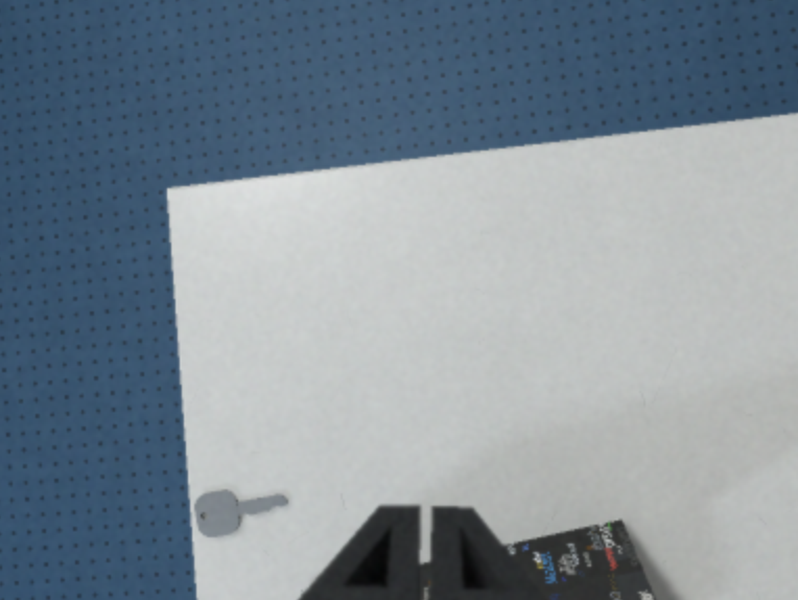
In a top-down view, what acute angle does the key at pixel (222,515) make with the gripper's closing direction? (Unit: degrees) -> 12
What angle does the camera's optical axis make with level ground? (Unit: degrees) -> 83
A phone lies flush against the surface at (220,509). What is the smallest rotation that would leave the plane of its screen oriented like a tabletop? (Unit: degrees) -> 0
